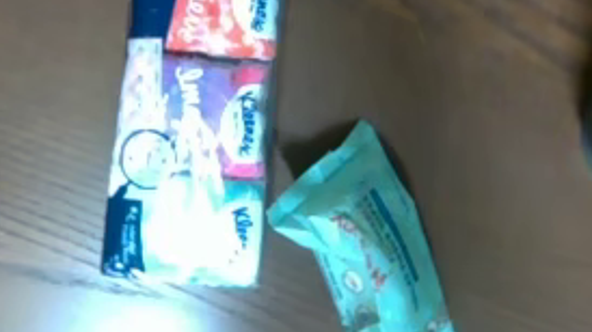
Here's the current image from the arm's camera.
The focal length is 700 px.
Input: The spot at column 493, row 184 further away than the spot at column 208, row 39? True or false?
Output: True.
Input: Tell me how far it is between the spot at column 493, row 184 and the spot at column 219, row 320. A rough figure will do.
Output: Approximately 167 mm.
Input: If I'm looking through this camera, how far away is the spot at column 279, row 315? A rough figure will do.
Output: The spot at column 279, row 315 sits about 395 mm away.
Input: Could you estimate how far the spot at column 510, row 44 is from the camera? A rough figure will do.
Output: Looks like 390 mm.
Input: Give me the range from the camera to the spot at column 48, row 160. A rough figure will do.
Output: It's roughly 367 mm from the lens.
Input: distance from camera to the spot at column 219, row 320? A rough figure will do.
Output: About 392 mm from the camera.
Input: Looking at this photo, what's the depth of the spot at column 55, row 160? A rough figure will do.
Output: Roughly 368 mm.
